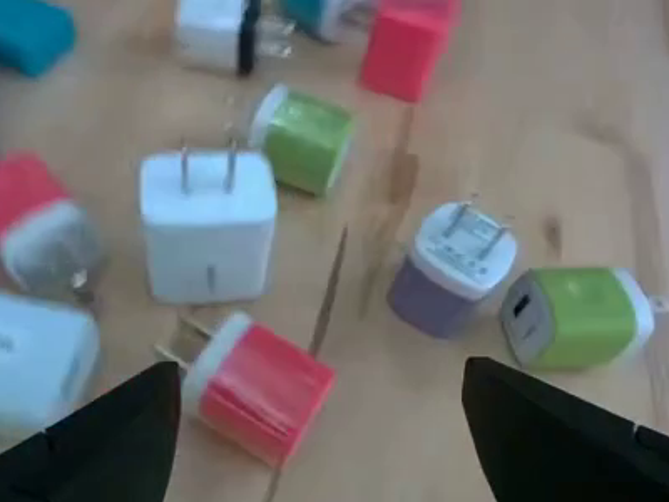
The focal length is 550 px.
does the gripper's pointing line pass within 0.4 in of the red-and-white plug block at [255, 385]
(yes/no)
No.

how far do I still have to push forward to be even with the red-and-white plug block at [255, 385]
It's 3.6 cm.

